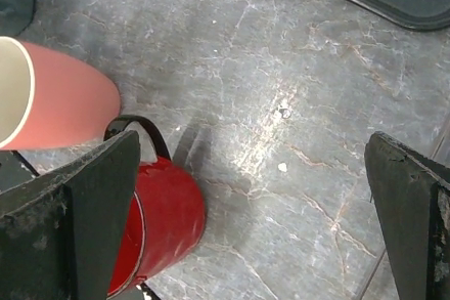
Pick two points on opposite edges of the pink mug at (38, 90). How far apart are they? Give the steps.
Actual size ≈ 7.6 cm
Edges: (38, 45), (38, 147)
Apparent size = 147 − 45 = 102 px
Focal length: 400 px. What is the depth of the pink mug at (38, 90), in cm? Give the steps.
Depth = focal length × actual size / apparent size = 400 × 7.6 / 102 = 29.8 cm
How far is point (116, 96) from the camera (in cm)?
36.6
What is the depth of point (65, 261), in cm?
9.3
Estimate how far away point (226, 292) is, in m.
0.31
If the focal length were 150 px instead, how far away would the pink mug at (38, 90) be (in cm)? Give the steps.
Depth = focal length × actual size / apparent size = 150 × 7.6 / 102 = 11.2 cm
